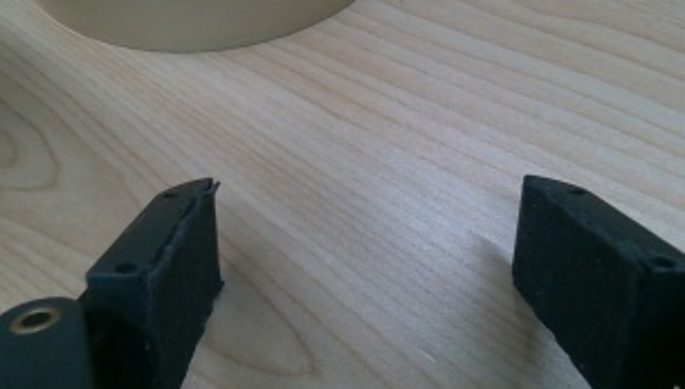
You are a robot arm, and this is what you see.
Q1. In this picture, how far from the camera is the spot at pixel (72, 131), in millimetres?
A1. Roughly 123 mm.

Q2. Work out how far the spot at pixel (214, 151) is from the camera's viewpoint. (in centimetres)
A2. Roughly 12.1 cm.

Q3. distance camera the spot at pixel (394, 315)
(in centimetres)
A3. Maybe 10.3 cm.

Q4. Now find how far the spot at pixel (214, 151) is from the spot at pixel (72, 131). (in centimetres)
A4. roughly 3.8 cm

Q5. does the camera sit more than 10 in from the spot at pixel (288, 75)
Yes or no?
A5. no

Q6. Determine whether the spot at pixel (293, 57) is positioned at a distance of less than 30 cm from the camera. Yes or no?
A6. yes

